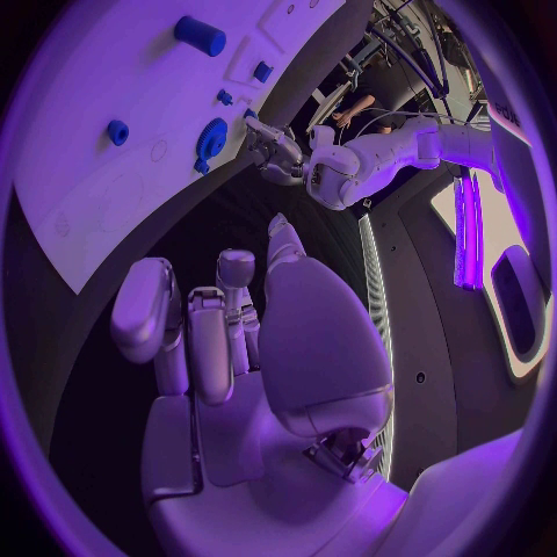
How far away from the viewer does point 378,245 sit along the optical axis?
80.05 inches

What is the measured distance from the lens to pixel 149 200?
0.547 feet

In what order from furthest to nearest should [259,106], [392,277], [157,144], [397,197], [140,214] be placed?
[397,197]
[392,277]
[259,106]
[140,214]
[157,144]

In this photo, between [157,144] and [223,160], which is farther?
[223,160]

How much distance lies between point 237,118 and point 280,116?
29.2 centimetres

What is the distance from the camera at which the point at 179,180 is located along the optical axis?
0.209 m

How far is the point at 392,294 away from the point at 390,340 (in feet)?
1.545

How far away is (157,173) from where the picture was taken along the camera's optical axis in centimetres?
15.0

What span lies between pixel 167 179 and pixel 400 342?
1.881 meters

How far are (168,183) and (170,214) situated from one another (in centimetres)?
9.6

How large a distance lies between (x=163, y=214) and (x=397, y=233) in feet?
8.595

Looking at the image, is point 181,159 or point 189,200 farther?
point 189,200

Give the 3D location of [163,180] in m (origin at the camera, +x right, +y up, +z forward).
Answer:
(-0.156, 0.111, 0.170)

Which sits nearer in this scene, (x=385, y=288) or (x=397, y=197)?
(x=385, y=288)

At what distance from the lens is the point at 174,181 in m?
0.200

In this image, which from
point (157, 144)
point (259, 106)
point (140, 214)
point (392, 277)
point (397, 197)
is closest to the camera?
point (157, 144)

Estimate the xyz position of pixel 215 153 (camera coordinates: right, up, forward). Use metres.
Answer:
(-0.097, 0.166, 0.217)

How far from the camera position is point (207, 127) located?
0.174 metres

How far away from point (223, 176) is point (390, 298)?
193.9 cm

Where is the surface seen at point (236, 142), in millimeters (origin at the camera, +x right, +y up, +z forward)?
(-88, 253, 303)

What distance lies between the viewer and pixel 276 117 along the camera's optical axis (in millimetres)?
409

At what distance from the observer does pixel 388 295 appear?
5.193ft

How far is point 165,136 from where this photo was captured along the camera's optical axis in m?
0.121
